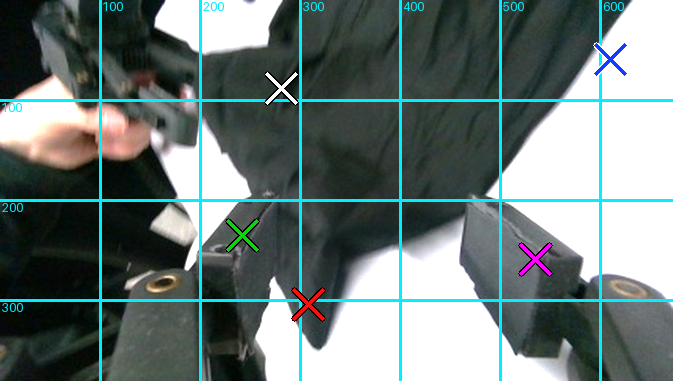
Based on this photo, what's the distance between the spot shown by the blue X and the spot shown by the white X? 16.6 centimetres
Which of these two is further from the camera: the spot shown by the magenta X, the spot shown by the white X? the spot shown by the white X
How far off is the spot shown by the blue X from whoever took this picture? 11.2 centimetres
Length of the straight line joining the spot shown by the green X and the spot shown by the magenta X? 6.0 centimetres
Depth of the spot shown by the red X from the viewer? 15.6 centimetres
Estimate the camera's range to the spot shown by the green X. 7.4 centimetres
